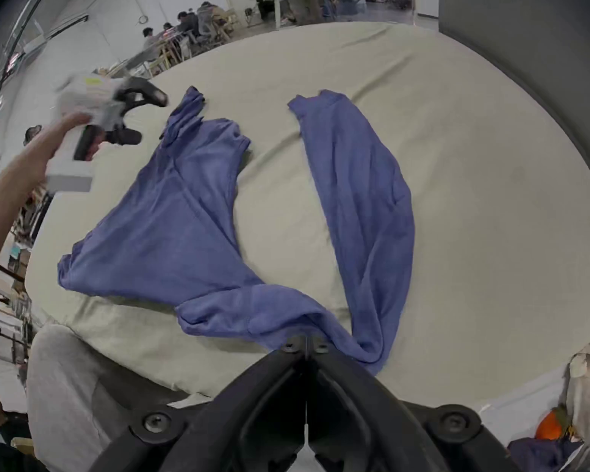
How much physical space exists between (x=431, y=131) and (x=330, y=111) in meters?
0.153

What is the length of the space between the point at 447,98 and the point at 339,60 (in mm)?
279

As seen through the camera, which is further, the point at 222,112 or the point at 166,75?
the point at 166,75

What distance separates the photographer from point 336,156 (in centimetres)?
24.9

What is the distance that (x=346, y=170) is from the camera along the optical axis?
0.236m

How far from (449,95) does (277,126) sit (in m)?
0.337

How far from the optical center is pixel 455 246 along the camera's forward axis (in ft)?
0.567

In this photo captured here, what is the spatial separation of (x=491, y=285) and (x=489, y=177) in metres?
0.143

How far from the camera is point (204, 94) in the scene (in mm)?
464

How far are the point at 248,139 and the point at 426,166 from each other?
9.94 inches

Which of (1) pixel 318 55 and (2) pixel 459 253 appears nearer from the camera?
(2) pixel 459 253

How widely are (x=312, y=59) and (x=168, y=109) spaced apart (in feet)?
1.404

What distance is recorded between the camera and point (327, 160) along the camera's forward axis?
0.246 m

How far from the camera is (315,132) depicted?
0.894ft

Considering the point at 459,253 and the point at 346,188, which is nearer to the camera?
the point at 459,253

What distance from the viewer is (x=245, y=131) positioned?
0.320m

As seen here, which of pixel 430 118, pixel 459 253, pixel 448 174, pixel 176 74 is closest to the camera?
pixel 459 253

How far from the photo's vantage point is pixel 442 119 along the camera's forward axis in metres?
0.253

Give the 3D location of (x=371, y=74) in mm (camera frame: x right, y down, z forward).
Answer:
(155, -336, 347)

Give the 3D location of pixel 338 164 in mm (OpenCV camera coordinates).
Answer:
(51, -84, 242)

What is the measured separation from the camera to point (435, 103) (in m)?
0.274

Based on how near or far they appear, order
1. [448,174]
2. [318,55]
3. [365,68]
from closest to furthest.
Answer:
[448,174], [365,68], [318,55]

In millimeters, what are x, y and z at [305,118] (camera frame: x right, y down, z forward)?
(14, -176, 292)
